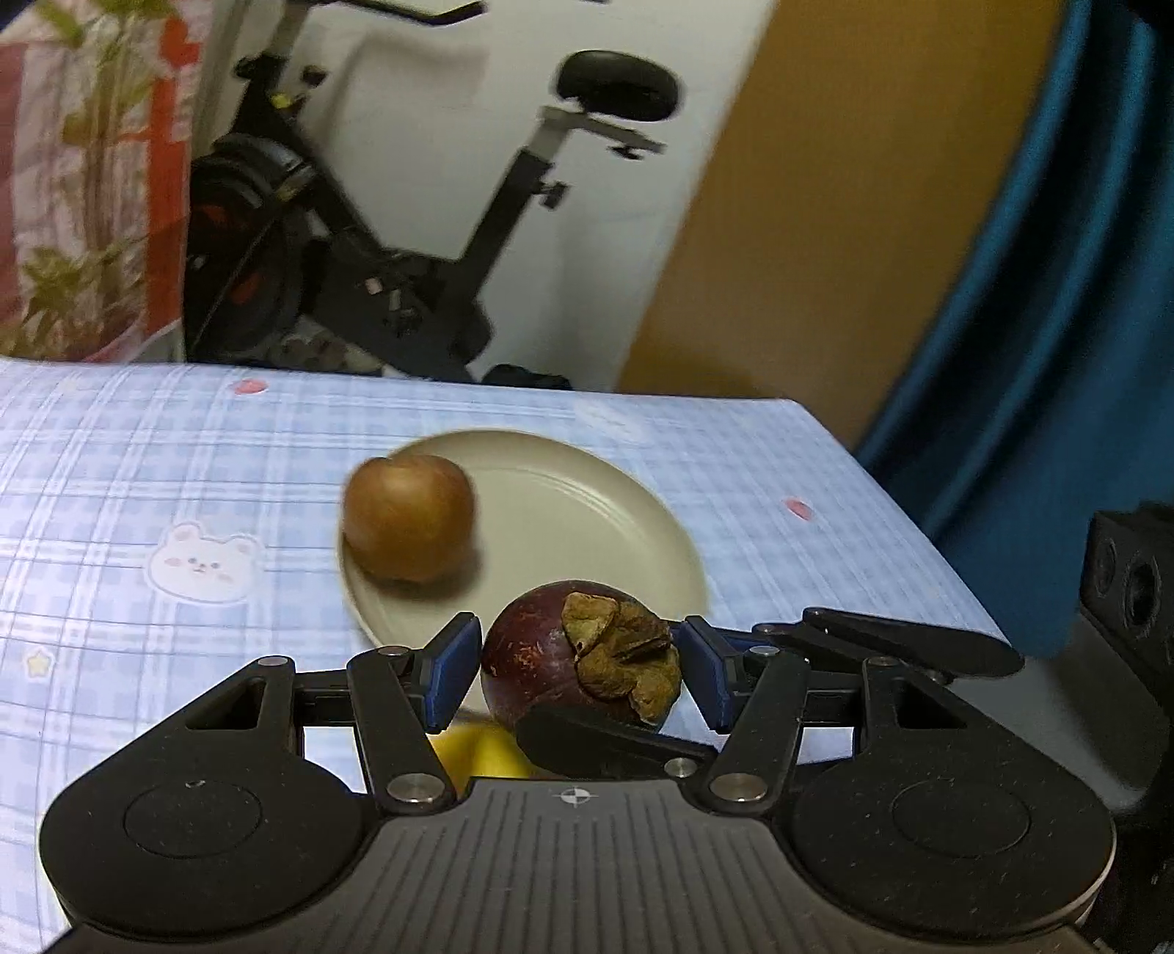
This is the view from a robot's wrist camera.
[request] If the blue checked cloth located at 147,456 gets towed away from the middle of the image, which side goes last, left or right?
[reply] right
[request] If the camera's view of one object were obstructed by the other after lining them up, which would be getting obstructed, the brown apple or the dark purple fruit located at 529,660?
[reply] the brown apple
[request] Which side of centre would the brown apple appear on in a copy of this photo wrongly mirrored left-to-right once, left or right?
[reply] right
